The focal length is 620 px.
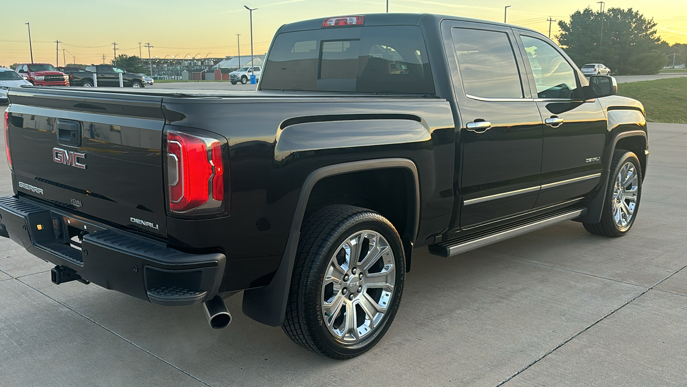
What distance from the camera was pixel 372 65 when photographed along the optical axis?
446 cm

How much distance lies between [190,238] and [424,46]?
2.21m

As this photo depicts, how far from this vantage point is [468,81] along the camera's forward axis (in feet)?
13.7

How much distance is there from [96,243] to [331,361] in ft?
4.58

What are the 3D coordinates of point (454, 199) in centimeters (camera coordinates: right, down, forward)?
(71, 4, 399)

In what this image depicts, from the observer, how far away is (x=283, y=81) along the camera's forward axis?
5144 millimetres

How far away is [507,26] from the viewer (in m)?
4.71

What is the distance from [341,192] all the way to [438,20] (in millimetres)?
1422

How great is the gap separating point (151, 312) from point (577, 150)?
11.6ft

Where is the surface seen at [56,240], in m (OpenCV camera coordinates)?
(-1.65, 0.27, 3.52)

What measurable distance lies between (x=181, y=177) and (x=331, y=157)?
2.68 feet

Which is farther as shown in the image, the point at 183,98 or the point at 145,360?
the point at 145,360

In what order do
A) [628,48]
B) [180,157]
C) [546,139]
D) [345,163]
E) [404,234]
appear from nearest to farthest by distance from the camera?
[180,157] → [345,163] → [404,234] → [546,139] → [628,48]

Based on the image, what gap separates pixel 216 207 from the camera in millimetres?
2749

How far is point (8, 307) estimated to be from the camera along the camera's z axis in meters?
4.08

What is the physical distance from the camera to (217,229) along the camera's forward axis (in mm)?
2777

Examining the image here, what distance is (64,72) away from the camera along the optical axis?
37383 mm

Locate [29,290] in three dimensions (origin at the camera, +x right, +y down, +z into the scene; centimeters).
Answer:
(-226, 70, 440)

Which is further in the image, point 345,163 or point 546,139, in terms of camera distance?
point 546,139

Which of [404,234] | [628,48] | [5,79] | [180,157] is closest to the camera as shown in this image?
[180,157]

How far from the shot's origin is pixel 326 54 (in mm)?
4766

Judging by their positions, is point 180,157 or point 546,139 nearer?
point 180,157

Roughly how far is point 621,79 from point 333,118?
58384 millimetres
